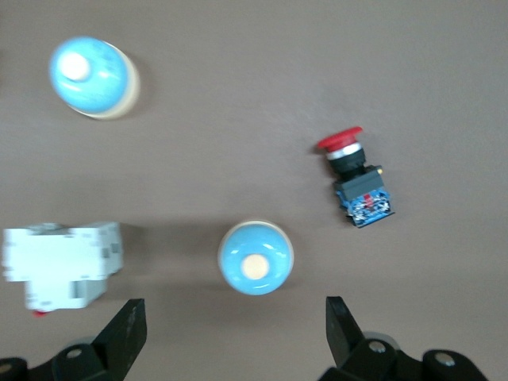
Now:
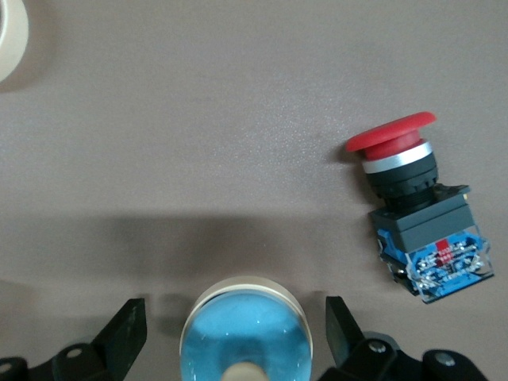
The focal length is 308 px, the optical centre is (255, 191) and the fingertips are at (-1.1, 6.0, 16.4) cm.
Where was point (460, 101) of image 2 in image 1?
[385, 116]
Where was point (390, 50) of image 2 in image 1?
[344, 89]
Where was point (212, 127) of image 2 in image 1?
[242, 136]
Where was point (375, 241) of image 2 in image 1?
[336, 199]
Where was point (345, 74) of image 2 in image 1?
[318, 102]
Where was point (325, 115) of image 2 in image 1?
[307, 127]
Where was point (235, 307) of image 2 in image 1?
[250, 231]
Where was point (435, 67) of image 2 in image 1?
[370, 98]
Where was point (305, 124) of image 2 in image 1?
[296, 132]
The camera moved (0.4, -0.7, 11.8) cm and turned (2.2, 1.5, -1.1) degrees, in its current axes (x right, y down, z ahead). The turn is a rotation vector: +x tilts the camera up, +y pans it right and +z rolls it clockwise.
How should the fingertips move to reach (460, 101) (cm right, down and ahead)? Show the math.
Match in image 1: (385, 116)
Lens distortion: small
With the camera's turn undone = (385, 116) rotated by (-2.2, -1.5, 1.1) degrees = (376, 132)
Shift in x = 376 − 460 = -84 px
Pixels from centre = 376 − 255 = 121 px
Depth = (focal length × move right − pixels from centre × move ahead) ÷ shift = (308 × 0.4 − 121 × 11.8) ÷ (-84) = (123.2 − 1427.8) ÷ (-84) = -1304.6 ÷ (-84) = 15.5 cm
Right of the camera = (x − centre x) × depth ÷ focal length = (460 − 255) × 15.5 ÷ 308 = 10.3 cm
Down from the camera = (y − centre y) × depth ÷ focal length = (101 − 191) × 15.5 ÷ 308 = -4.5 cm
Offset = (right, down, depth) − fingertips = (10.3, -4.5, 15.5) − (-1.1, 6.0, 16.4) = (11.4, -10.5, -0.9) cm
Between the fingers? no
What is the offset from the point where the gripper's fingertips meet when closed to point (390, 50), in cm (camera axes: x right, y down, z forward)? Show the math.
Match in image 1: (344, 89)
Lens distortion: small
With the camera's turn undone = (344, 89) rotated by (-2.2, -1.5, 1.1) degrees = (336, 104)
Shift in x = 336 − 390 = -54 px
Pixels from centre = 336 − 255 = 81 px
Depth = (focal length × move right − pixels from centre × move ahead) ÷ shift = (308 × 0.4 − 81 × 11.8) ÷ (-54) = (123.2 − 955.8) ÷ (-54) = -832.6 ÷ (-54) = 15.4 cm
Right of the camera ≈ 6.8 cm
Down from the camera ≈ -7.2 cm
Offset = (right, down, depth) − fingertips = (6.8, -7.2, 15.4) − (-1.1, 6.0, 16.4) = (7.9, -13.2, -1.0) cm
Between the fingers? no
